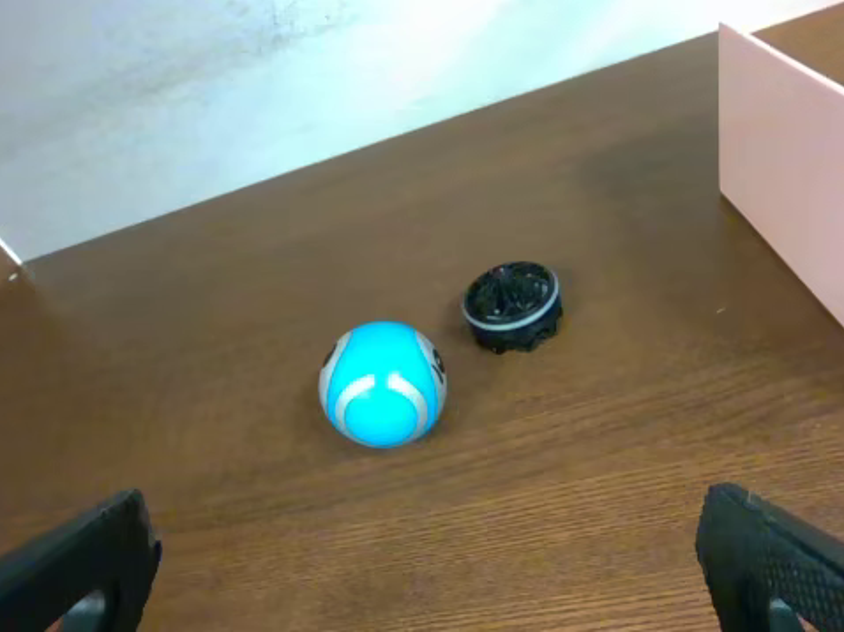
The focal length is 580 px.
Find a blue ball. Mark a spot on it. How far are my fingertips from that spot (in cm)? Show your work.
Where the fingertips would meet: at (426, 517), depth ≈ 9.5 cm
Blue ball: at (382, 385), depth ≈ 25.0 cm
Ahead = object depth - fingertip depth = 25.0 - 9.5 = 15.5 cm
Right of the fingertips ≈ -2.1 cm
Down from the fingertips ≈ -0.3 cm
Straight-line distance = sqrt(ahead^2 + right^2 + down^2) = sqrt(15.5^2 + (-2.1)^2 + (-0.3)^2) = 15.6 cm
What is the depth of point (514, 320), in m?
0.295
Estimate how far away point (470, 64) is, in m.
0.543
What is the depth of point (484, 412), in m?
0.283
